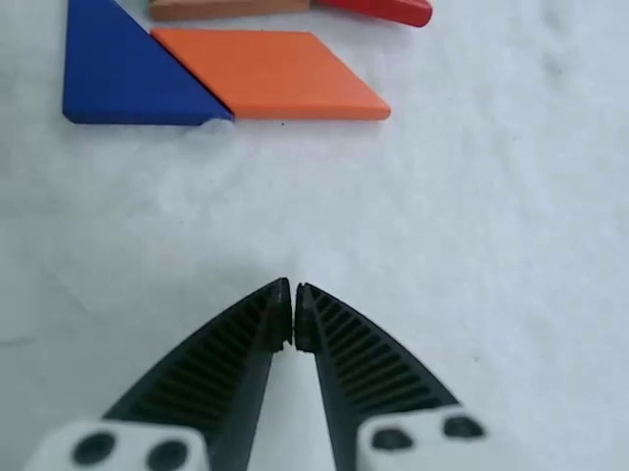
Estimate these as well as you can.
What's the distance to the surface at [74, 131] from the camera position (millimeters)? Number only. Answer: 133
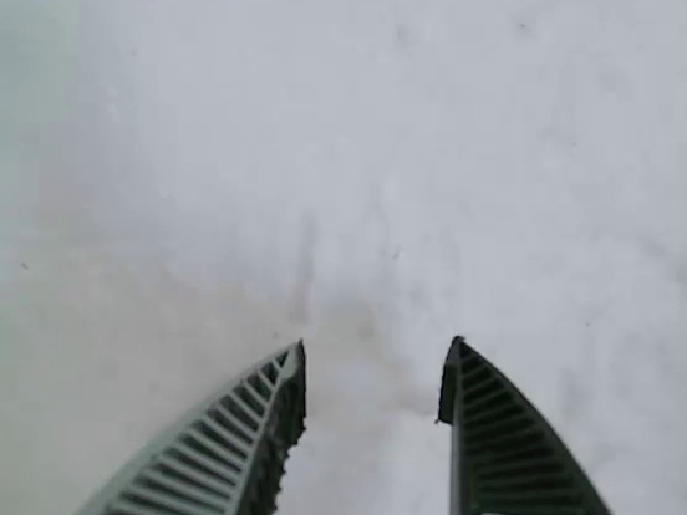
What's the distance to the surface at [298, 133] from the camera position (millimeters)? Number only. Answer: 147
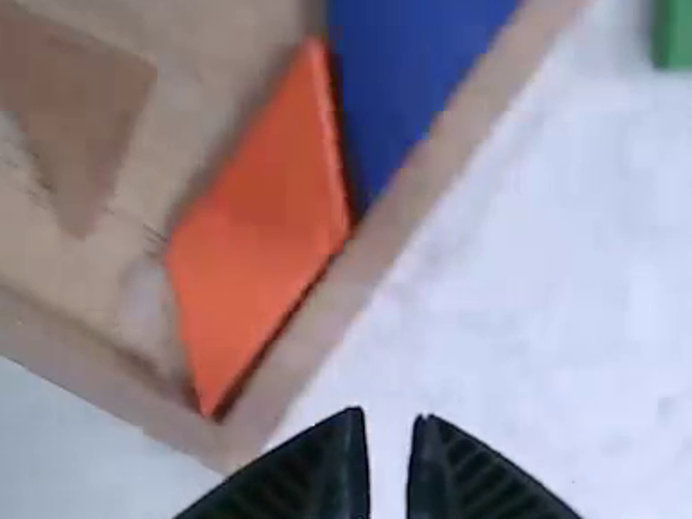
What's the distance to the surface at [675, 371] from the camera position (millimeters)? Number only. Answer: 158
